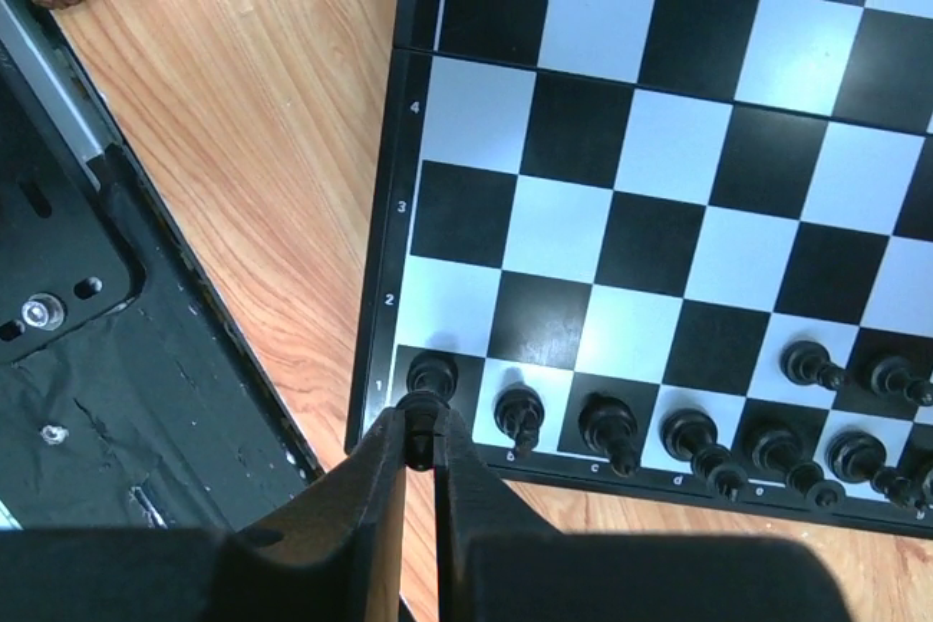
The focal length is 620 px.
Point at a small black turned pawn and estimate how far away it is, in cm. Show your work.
Position in the image: (805, 365)
Edge pixels: (789, 346), (833, 390)
Span in the image = √((833 - 789)² + (390 - 346)²) = 62 px
Physical span ≈ 2.1 cm
Depth = focal length · physical span / span in the image = 620 · 2.1 / 62 = 21.0 cm
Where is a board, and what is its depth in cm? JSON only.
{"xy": [701, 180], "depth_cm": 19.9}
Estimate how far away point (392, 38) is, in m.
0.204
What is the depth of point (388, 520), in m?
0.080
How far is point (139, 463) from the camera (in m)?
0.246
